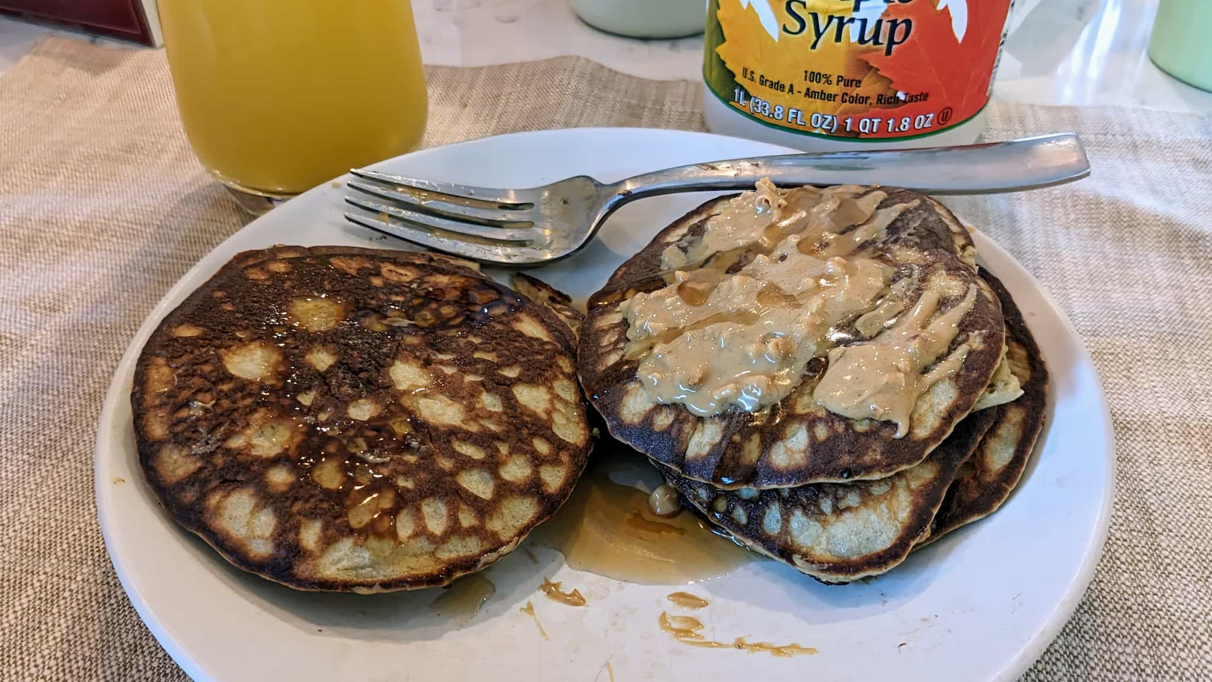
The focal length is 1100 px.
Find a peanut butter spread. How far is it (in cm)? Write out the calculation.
Pixel: (793, 308)
Endpoints: (623, 313), (970, 303)
Apparent span = √((970 − 623)² + (313 − 303)²) = 347 px
Real span ≈ 8.3 cm
Depth = focal length × real span ÷ apparent span = 1100 × 8.3 ÷ 347 = 26.3 cm
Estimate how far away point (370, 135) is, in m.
0.36
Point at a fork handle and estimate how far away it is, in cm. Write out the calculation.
Pixel: (886, 169)
Endpoints: (613, 187), (1086, 161)
Apparent span = √((1086 − 613)² + (187 − 161)²) = 474 px
Real span ≈ 13.3 cm
Depth = focal length × real span ÷ apparent span = 1100 × 13.3 ÷ 474 = 30.9 cm
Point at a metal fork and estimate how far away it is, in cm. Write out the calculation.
Pixel: (594, 200)
Endpoints: (351, 218), (1085, 152)
Apparent span = √((1085 − 351)² + (218 − 152)²) = 737 px
Real span ≈ 21.8 cm
Depth = focal length × real span ÷ apparent span = 1100 × 21.8 ÷ 737 = 32.5 cm
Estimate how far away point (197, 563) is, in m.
0.23
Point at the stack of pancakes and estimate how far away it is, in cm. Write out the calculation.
Pixel: (796, 426)
Endpoints: (589, 313), (1037, 433)
Apparent span = √((1037 − 589)² + (433 − 313)²) = 464 px
Real span ≈ 10.7 cm
Depth = focal length × real span ÷ apparent span = 1100 × 10.7 ÷ 464 = 25.4 cm
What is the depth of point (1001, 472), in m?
0.25
